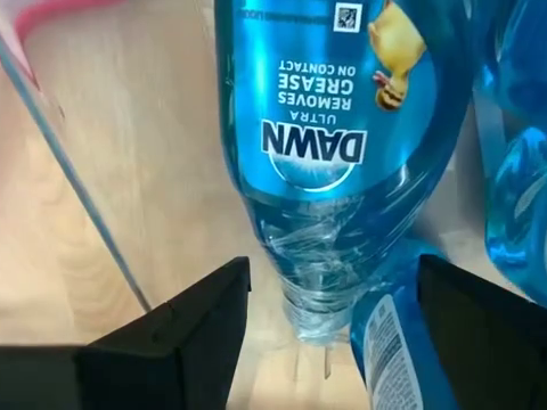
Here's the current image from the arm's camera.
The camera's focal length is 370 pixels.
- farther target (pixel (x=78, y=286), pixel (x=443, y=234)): pixel (x=78, y=286)
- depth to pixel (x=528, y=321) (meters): 0.063
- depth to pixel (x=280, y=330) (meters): 0.211
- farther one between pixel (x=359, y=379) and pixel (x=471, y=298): pixel (x=359, y=379)
